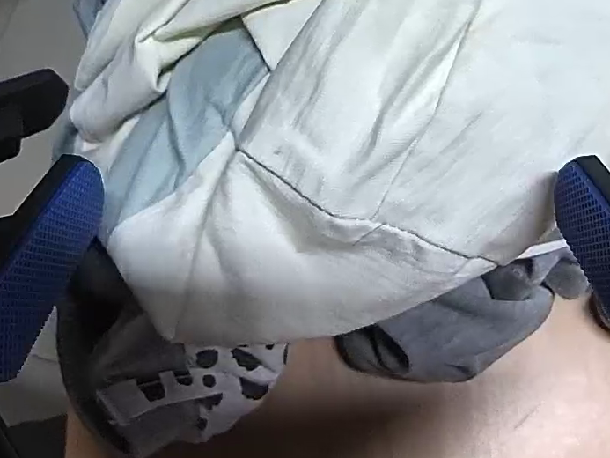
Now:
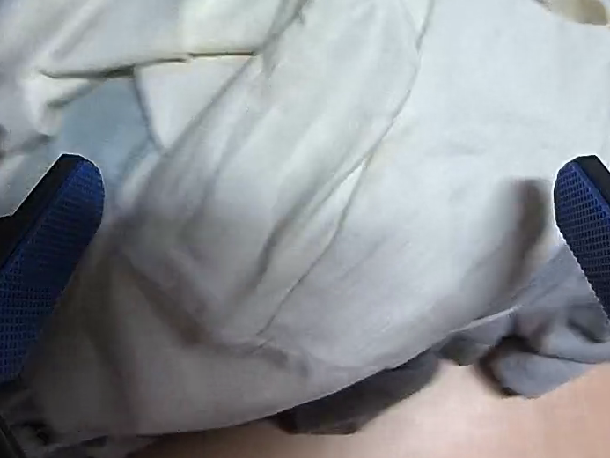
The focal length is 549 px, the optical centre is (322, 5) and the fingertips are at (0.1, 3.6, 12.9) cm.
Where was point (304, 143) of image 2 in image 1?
[401, 29]
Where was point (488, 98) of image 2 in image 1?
out of view
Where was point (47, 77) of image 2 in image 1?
[159, 42]
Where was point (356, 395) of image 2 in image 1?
[473, 331]
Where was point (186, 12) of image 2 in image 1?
out of view
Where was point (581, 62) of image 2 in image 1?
out of view
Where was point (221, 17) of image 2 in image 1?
out of view
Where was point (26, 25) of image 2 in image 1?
[132, 15]
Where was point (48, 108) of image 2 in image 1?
[160, 69]
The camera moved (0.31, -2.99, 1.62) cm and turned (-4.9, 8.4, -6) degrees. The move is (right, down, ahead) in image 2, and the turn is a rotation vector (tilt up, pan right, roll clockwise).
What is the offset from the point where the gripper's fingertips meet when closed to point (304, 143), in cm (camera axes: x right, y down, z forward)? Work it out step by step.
Same point in image 1: (401, 29)
Lens distortion: small
With the camera's turn undone = (401, 29) rotated by (4.9, -8.4, 6) degrees = (320, -14)
Parallax in y = -14 - 143 = -157 px
Pixels from centre = -14 - 5 = -19 px
Depth = (focal length · move down - pixels from centre · move ahead) / parallax = (549 · (-2.99) - (-19) · 1.62) / (-157) = (-1641.51 - (-30.78)) / (-157) = -1610.73 / (-157) = 10.3 cm
Right of the camera = (x - centre x) · depth / focal length = (304 - 322) · 10.3 / 549 = -0.3 cm
Down from the camera = (y - centre y) · depth / focal length = (143 - 5) · 10.3 / 549 = 2.6 cm
From the fingertips = (right, down, depth) - fingertips = (-0.3, 2.6, 10.3) - (0.1, 3.6, 12.9) = (-0.4, -1.0, -2.6) cm
Between the fingers? maybe
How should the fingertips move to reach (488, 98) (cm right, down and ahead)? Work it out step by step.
Same point in image 1: out of view, so can't triangulate
Depth by eye ≈ 12.2 cm
Right of the camera ≈ 3.9 cm
Down from the camera ≈ 2.1 cm
From the fingertips = (right, down, depth) - fingertips = (3.9, 2.1, 12.2) - (0.1, 3.6, 12.9) = (3.8, -1.5, -0.7) cm
Between the fingers? maybe
